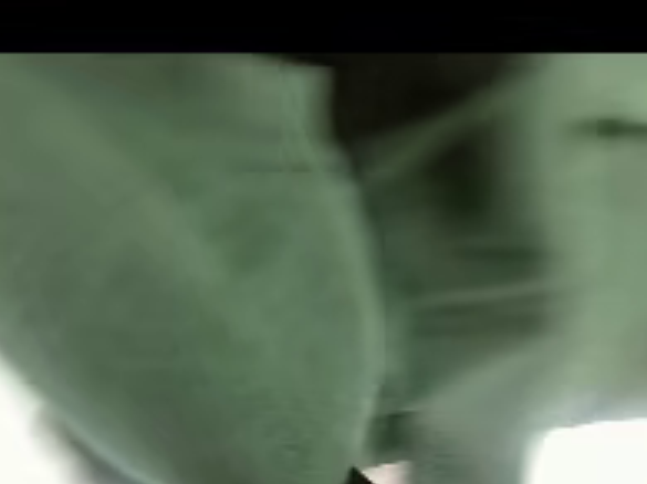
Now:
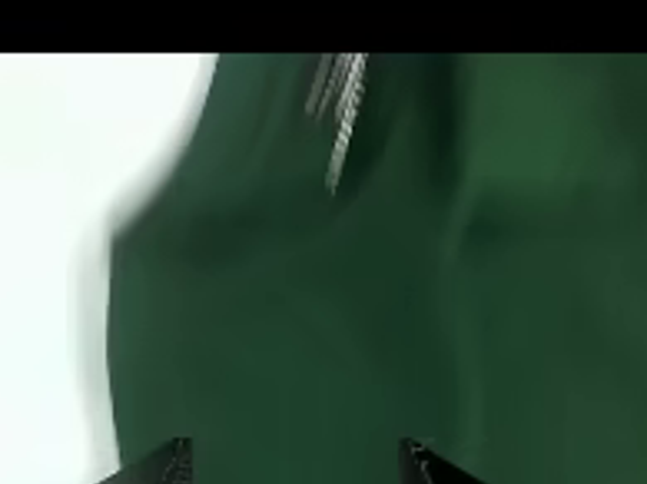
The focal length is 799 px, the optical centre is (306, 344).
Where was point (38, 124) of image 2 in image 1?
out of view
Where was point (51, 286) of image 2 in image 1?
out of view
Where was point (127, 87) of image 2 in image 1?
out of view
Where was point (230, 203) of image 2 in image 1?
out of view
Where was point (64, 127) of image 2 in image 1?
out of view
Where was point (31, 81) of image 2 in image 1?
out of view
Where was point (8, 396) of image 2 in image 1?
out of view
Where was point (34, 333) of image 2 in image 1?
out of view
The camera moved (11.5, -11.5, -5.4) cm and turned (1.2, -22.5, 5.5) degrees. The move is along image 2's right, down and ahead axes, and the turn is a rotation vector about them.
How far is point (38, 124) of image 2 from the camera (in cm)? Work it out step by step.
Match in image 1: out of view, so can't triangulate
Estimated depth ≈ 24.3 cm
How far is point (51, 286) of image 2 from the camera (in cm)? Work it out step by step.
Match in image 1: out of view, so can't triangulate
Estimated depth ≈ 25.7 cm
